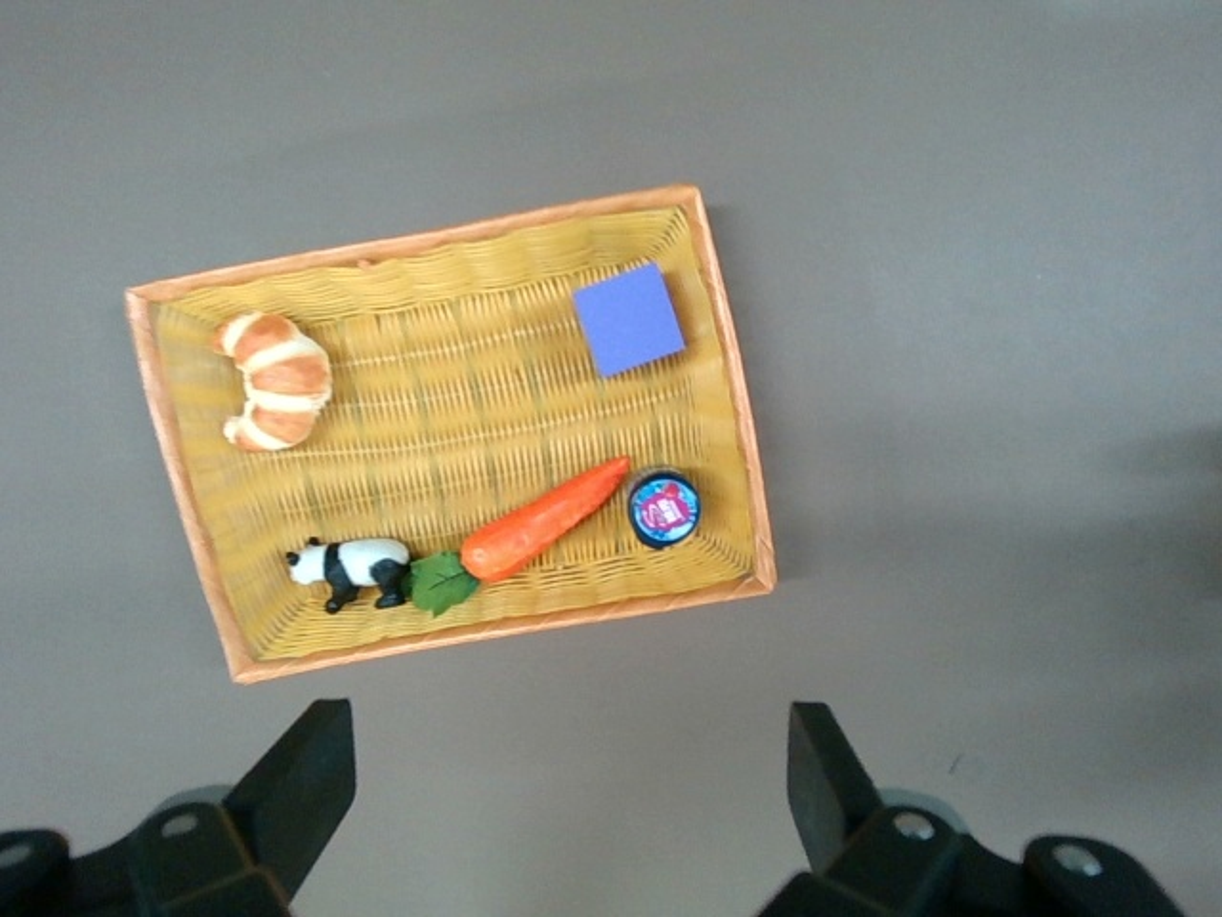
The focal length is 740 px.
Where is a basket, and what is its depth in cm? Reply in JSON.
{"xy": [468, 405], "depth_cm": 55.8}
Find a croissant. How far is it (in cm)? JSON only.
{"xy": [287, 367], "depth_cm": 50.7}
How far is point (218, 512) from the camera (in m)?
0.528
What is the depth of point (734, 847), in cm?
60.7
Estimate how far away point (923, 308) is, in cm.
55.9
